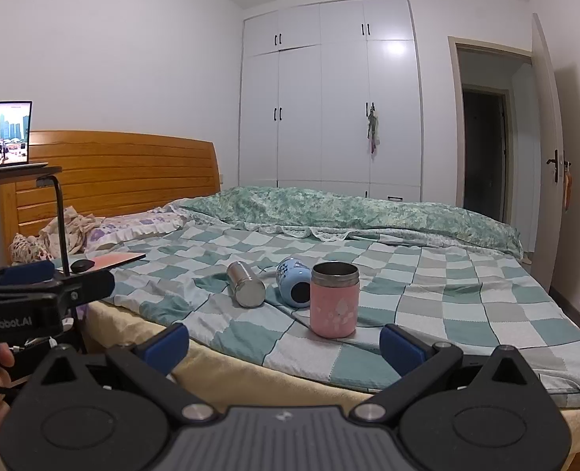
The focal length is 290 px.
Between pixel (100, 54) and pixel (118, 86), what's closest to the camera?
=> pixel (100, 54)
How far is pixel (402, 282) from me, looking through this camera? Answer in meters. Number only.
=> 0.72
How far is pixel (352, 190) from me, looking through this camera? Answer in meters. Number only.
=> 2.41
